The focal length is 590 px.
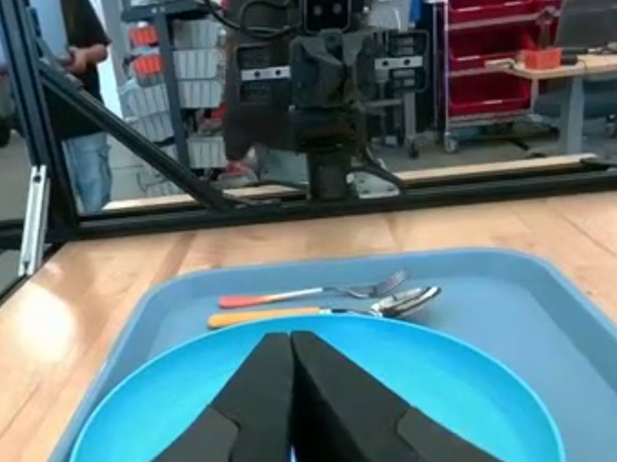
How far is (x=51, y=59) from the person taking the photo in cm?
71.1

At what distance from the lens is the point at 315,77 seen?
56.6cm

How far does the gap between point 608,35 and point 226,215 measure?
2833 mm

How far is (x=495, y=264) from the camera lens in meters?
0.545

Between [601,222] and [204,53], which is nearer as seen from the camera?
[601,222]

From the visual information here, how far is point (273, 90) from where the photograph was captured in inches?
23.13

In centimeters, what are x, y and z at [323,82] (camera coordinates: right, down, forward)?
(1.1, -13.8, 56.0)

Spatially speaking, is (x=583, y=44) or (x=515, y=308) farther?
(x=583, y=44)

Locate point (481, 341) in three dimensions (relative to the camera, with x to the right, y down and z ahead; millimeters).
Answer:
(122, 80, 440)

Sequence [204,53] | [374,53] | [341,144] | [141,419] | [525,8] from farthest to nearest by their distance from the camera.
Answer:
[525,8], [204,53], [341,144], [374,53], [141,419]

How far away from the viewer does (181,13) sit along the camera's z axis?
8.562ft

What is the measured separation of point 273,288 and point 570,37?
9.832 ft

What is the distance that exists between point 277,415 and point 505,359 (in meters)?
0.375

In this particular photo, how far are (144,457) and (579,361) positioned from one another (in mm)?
286

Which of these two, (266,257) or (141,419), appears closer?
(141,419)

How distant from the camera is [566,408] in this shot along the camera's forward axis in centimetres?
36.0

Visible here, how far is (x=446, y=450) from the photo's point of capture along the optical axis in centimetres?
6.4

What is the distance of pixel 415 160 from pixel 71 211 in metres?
3.577

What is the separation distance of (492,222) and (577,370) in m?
0.281

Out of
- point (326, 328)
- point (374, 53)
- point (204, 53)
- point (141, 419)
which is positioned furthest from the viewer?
point (204, 53)

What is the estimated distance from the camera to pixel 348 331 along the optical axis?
42.3 cm

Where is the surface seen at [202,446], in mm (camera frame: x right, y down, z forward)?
(-11, 23, 62)

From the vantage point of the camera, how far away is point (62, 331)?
1.626 feet
